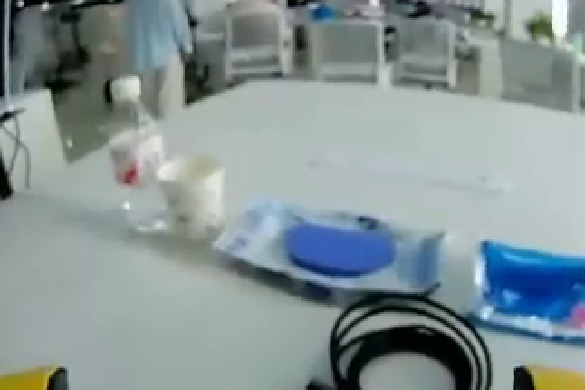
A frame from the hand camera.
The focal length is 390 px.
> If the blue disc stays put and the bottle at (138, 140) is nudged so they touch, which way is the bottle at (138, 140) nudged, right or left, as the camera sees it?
right
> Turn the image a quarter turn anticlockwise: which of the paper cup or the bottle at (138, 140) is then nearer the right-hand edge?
the paper cup
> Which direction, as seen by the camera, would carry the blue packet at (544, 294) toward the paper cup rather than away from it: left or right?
left
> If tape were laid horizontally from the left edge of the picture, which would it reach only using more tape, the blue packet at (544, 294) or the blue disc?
the blue packet
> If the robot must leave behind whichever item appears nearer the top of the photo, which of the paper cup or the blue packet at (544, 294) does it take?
the blue packet
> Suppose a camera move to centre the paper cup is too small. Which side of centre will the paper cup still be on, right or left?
left
